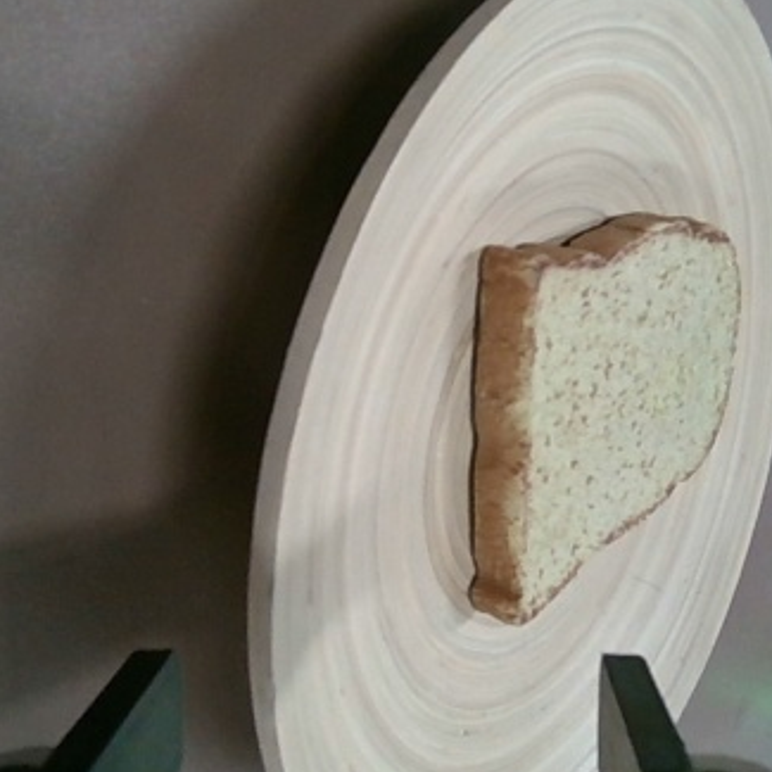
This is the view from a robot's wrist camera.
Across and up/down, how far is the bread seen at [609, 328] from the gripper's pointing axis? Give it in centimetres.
Move 6.2 centimetres right and 6.6 centimetres up.
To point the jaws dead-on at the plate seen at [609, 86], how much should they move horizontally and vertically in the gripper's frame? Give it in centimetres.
Go 5.9 centimetres right and 13.8 centimetres up.
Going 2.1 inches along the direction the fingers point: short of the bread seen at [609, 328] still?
yes
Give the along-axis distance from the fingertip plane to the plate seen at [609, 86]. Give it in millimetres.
122 millimetres along the approach axis.
